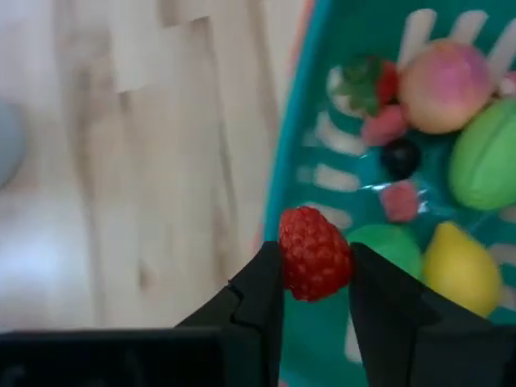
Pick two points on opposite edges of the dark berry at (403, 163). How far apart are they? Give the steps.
Real size ≈ 2.8 cm
Edges: (392, 141), (410, 177)
Size in the image = √((410 - 392)² + (177 - 141)²) = 40 px
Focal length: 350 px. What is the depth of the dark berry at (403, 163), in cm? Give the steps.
Distance = focal length · real size / size in the image = 350 · 2.8 / 40 = 24.5 cm
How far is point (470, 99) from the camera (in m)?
0.209
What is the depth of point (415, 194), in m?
0.246
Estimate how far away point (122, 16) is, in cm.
35.2
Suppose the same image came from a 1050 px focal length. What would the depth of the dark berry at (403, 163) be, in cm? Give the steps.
Distance = focal length · real size / size in the image = 1050 · 2.8 / 40 = 73.5 cm
